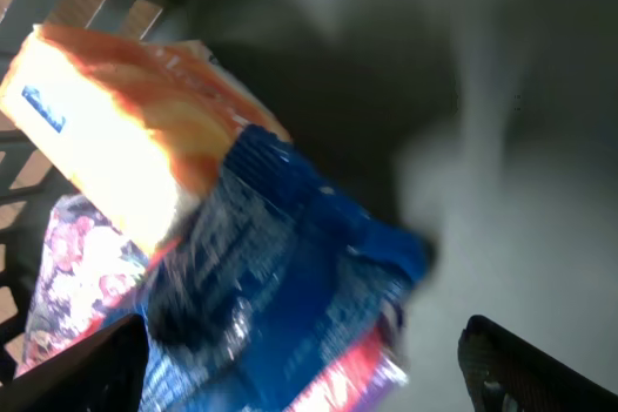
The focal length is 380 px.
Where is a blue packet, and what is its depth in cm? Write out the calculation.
Location: (263, 296)
Edge pixels: (175, 247), (330, 362)
Apparent size = sqrt((330 - 175)**2 + (362 - 247)**2) = 193 px
Physical size ~ 4.5 cm
Distance from the camera = focal length * physical size / apparent size = 380 * 4.5 / 193 = 8.9 cm
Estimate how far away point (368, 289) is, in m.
0.088
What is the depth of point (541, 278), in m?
0.141
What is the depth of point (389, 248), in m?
0.092
